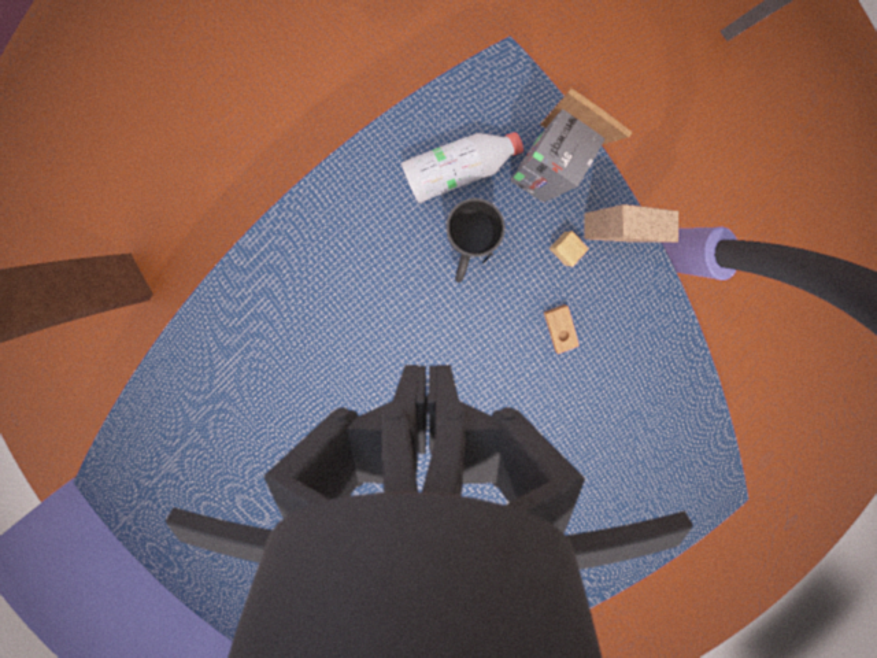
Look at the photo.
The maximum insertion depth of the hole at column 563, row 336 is 1.1 centimetres.
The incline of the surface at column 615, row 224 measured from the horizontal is 90 deg.
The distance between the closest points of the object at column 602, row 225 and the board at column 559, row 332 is 10.2 centimetres.
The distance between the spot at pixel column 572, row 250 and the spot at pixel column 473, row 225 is 14.1 centimetres.
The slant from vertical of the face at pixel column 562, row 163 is 89 deg.
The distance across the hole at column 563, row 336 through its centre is 1.7 centimetres.
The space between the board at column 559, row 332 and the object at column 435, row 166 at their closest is 21.0 centimetres.
